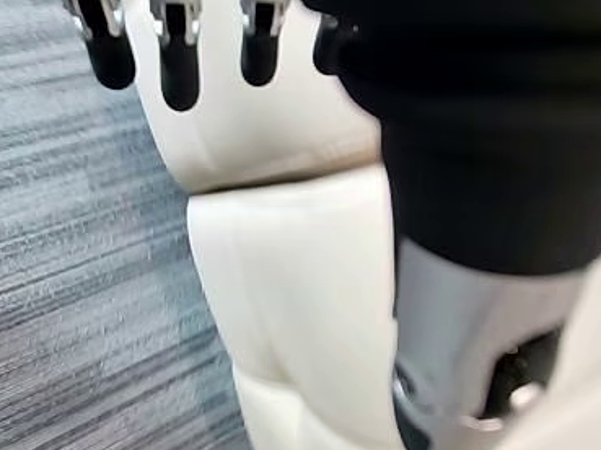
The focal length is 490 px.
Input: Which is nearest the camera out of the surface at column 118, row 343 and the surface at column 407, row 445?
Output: surface at column 407, row 445
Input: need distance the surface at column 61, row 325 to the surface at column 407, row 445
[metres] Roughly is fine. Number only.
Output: 0.54
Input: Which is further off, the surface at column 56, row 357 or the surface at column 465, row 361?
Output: surface at column 56, row 357
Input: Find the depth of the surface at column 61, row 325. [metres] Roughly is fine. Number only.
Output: 0.55
